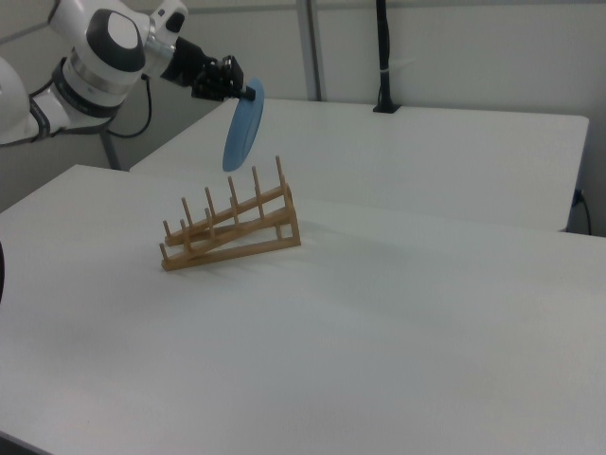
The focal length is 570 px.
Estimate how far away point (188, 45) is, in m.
0.96
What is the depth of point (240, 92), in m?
1.05
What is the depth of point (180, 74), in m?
0.96
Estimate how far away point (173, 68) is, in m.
0.95
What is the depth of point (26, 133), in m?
0.74
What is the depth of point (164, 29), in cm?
90.9
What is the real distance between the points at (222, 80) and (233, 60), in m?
0.05
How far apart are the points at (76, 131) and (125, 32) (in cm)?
16.7
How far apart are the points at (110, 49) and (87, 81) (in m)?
0.06
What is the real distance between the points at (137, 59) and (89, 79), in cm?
7.4
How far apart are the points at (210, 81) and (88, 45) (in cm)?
24.5
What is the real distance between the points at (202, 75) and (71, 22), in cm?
23.7
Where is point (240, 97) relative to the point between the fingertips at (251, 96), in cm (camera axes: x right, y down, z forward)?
-2.0, 0.5, -1.3
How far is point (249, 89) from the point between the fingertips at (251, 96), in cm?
2.5
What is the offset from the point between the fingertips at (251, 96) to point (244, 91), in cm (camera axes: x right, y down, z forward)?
-1.0, -0.3, -2.7
